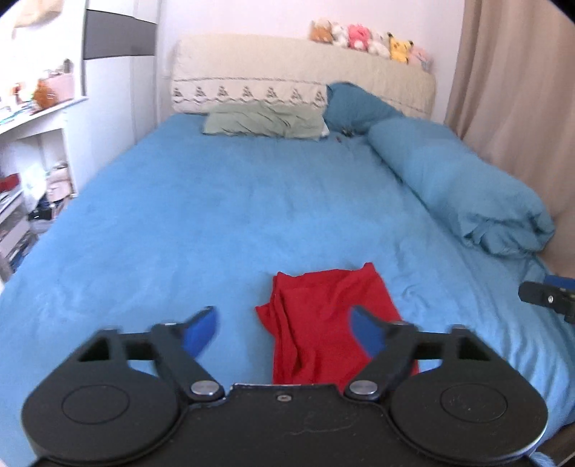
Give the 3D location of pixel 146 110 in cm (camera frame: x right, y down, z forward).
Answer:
(-93.4, -84.0, 148.2)

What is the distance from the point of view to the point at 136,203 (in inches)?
26.26

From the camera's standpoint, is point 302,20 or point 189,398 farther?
point 302,20

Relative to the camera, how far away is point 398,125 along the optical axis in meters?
1.126

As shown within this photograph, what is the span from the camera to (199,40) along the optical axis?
135.2cm

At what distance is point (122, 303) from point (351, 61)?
1.774 metres

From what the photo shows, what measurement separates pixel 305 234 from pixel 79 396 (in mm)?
607

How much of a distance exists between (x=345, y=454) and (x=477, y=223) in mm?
812

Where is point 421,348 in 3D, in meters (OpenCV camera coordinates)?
(0.048, 0.040, 0.081)

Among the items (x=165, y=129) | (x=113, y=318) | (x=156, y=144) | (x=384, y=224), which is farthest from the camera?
(x=165, y=129)

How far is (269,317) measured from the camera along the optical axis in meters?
0.428

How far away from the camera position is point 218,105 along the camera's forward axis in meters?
1.532

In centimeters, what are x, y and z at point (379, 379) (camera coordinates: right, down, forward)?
(2.5, 3.9, 6.2)

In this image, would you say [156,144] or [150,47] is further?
[150,47]

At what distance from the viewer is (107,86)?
0.941 m

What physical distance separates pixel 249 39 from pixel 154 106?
806 mm

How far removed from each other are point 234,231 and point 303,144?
0.786 m

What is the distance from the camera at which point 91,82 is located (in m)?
0.803

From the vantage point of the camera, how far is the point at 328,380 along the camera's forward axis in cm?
32.0

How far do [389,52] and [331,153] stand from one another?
1.047m

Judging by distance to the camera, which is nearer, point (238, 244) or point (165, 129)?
point (238, 244)

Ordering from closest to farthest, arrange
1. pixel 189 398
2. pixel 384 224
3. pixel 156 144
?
pixel 189 398 → pixel 384 224 → pixel 156 144

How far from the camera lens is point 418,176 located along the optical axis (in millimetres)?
849
